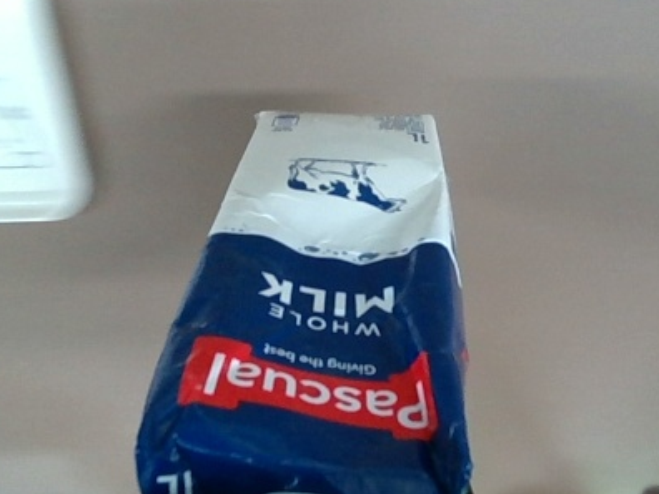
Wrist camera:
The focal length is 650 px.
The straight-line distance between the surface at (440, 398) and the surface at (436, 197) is 9.5 cm.
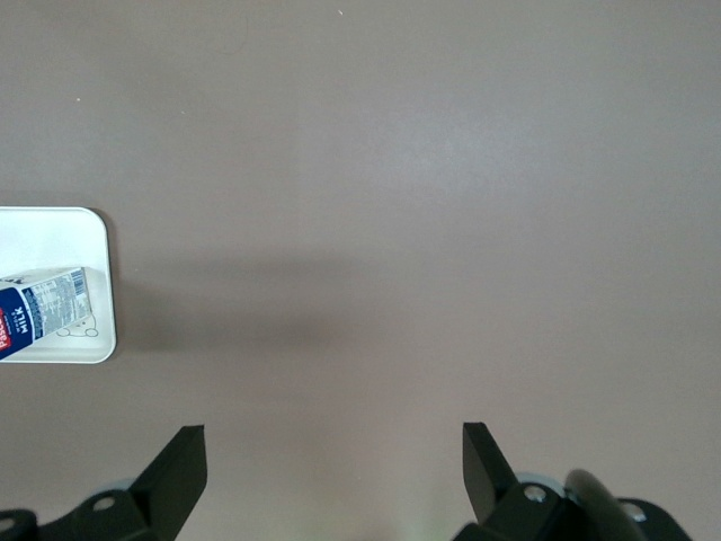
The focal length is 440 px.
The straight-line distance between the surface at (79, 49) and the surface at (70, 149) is 12.8 cm.
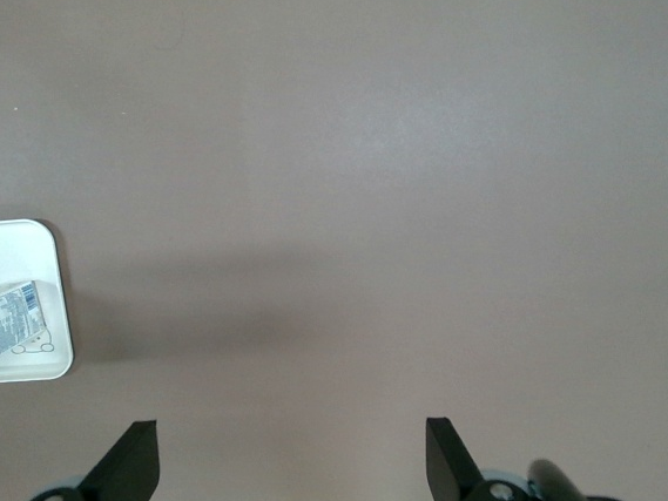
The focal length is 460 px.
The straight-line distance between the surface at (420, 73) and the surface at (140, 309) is 47.7 cm.
